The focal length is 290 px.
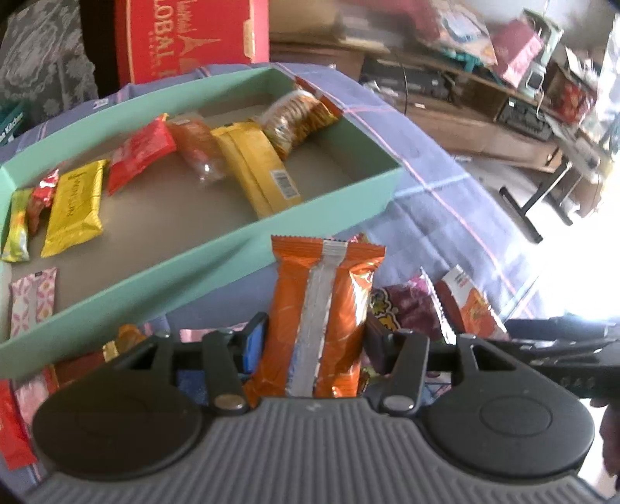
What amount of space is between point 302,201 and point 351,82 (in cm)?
38.6

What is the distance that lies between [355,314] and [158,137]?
9.86 inches

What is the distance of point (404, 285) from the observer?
18.8 cm

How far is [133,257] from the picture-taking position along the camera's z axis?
8.02 inches

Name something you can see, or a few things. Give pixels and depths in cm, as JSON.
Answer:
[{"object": "orange pack", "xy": [322, 309], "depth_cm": 11.8}, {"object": "green tray", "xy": [317, 209], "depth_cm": 20.4}]

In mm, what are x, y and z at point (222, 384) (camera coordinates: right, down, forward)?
(-23, 35, 66)

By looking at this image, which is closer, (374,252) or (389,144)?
(374,252)

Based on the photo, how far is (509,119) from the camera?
3.127 feet

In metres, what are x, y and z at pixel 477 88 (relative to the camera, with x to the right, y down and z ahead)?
(0.734, -0.710, 0.985)

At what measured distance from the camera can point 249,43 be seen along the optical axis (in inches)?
19.95

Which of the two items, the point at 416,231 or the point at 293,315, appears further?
the point at 416,231

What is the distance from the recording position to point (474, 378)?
6.2cm

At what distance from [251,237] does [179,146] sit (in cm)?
15.0

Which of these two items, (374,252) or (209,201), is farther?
(209,201)

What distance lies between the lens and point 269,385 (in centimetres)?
11.0

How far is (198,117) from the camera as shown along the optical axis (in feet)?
0.916

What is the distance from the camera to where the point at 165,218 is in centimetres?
23.1

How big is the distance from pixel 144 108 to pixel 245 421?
0.346 meters
